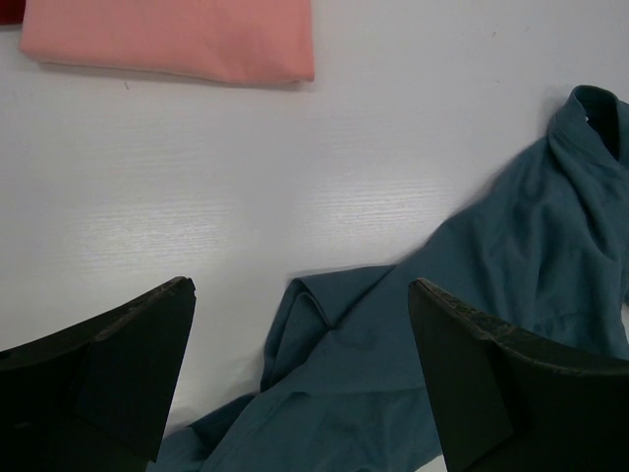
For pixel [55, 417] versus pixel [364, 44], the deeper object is pixel [364, 44].
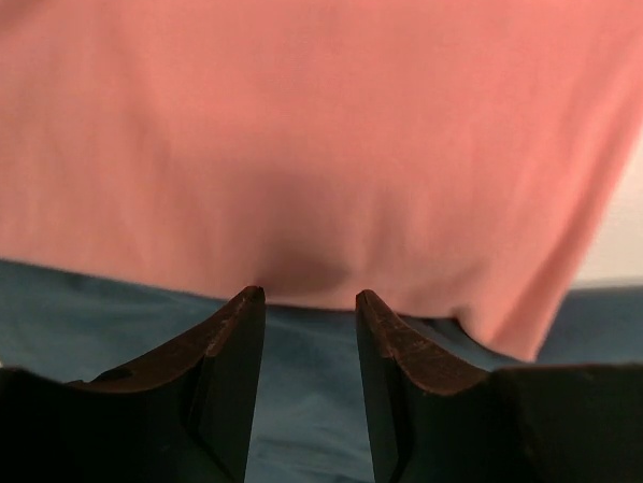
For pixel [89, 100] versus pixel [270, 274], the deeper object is pixel [270, 274].
